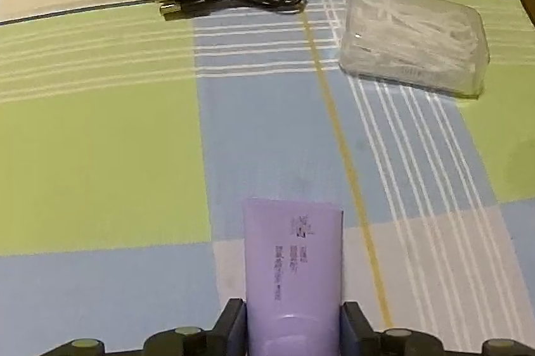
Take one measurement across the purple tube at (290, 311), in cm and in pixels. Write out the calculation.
Actual size ~ 2.9 cm
Edges: (247, 311), (338, 311)
Size in pixels = 338 - 247 = 91 px
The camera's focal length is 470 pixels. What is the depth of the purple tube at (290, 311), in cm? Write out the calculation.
Depth = focal length * actual size / size in pixels = 470 * 2.9 / 91 = 15.0 cm
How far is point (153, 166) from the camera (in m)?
0.22
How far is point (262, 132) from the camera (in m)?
0.24
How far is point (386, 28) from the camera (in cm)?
25.2
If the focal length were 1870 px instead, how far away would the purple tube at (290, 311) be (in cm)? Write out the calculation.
Depth = focal length * actual size / size in pixels = 1870 * 2.9 / 91 = 59.6 cm
